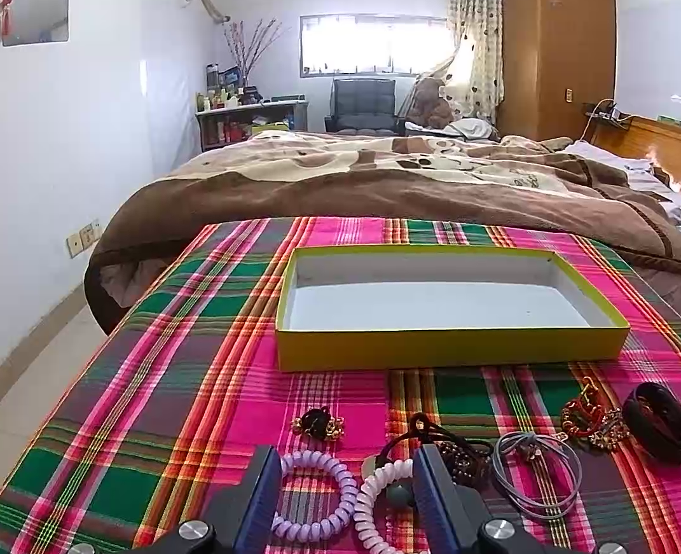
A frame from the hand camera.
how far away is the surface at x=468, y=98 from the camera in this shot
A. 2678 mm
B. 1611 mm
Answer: A
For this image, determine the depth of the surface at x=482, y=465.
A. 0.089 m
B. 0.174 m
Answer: B
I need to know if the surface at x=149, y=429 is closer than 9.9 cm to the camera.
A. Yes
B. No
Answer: B
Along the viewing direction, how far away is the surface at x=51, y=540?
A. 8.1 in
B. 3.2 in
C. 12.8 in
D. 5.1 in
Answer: D
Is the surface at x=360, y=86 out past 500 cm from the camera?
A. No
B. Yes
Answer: A
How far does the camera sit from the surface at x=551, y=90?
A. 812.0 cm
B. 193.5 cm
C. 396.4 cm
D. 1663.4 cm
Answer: B
